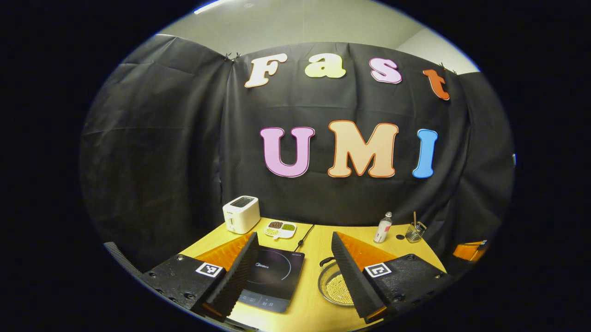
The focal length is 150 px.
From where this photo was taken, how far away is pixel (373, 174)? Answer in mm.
628 mm

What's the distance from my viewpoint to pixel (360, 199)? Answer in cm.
67.9 cm

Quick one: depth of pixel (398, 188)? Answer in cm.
61.2 cm

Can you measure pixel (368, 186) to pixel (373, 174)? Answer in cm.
7.9 cm

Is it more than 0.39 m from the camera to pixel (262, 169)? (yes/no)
yes

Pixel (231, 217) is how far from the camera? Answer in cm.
60.3 cm

